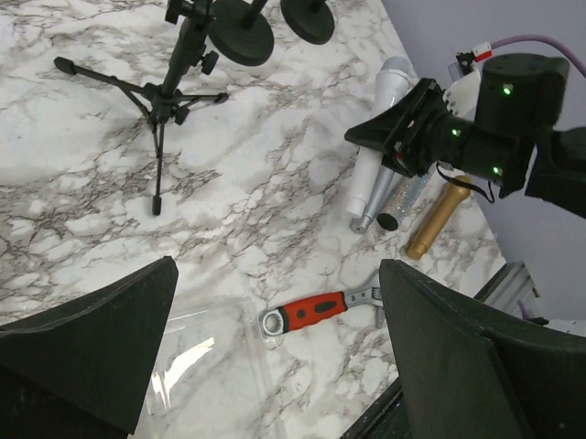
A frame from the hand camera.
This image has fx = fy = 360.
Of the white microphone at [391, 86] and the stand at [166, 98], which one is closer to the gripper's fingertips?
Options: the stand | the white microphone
the stand
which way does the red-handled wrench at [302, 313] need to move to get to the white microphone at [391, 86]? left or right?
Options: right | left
right
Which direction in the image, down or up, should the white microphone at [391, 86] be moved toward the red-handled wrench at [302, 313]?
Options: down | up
down
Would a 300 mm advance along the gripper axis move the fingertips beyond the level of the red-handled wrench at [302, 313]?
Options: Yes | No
Yes
